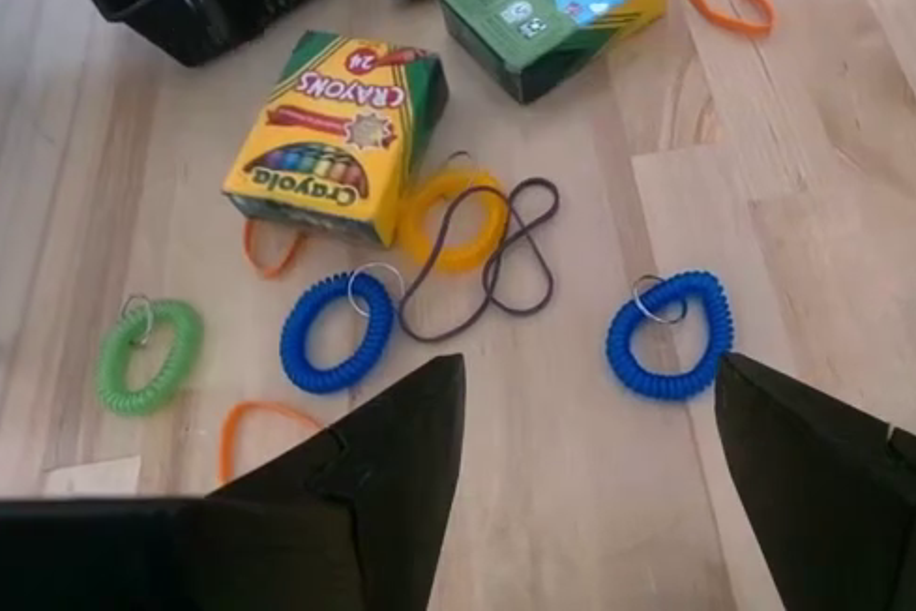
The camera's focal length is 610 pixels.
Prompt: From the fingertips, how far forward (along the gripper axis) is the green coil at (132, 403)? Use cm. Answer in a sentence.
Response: Moving straight along its axis, the tool tip reaches the level of the green coil at (132, 403) after 13.1 centimeters.

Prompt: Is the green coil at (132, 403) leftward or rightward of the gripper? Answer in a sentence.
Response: Measured against the claw, the green coil at (132, 403) lies left.

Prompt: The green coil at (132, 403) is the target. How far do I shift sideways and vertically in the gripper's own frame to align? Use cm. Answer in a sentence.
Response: To center the green coil at (132, 403) on the tool axis, the gripper moves 18.8 centimeters to the left and 8.6 centimeters down.

